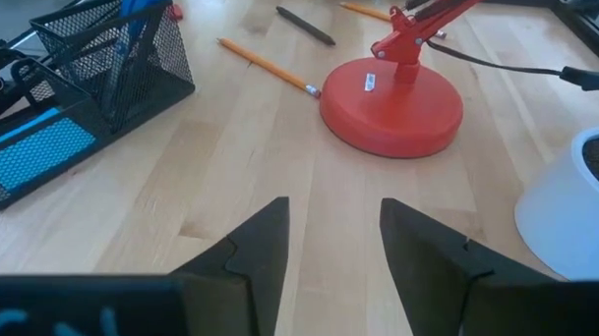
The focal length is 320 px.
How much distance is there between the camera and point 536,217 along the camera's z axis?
0.762 ft

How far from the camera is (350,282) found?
0.22 meters

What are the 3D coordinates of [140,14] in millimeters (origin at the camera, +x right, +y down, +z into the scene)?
(-138, -133, 280)

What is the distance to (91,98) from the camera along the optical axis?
0.28 metres

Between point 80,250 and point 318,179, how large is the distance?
186 mm

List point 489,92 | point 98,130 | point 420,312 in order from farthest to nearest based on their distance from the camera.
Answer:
point 489,92
point 98,130
point 420,312

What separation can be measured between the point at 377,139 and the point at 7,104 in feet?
1.22

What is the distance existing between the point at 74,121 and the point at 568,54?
0.62 meters

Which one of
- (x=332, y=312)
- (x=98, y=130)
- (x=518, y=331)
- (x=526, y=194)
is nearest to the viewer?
(x=518, y=331)

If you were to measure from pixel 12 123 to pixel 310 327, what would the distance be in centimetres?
34.2

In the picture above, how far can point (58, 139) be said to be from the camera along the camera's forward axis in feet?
0.87

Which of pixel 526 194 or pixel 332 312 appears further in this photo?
pixel 526 194

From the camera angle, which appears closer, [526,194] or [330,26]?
[526,194]

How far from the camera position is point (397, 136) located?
28.9 cm

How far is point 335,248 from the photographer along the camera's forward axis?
0.771ft

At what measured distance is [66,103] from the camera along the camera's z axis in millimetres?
308

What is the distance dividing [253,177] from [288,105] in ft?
0.35

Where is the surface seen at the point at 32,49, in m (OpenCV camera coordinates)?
(-0.340, -0.151, 0.414)

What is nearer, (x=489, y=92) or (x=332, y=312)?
(x=332, y=312)

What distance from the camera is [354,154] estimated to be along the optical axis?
303mm

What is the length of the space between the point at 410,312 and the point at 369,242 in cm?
15.7

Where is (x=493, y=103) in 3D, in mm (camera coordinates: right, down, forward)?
(224, -74, 367)

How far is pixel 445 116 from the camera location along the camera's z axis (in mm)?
307
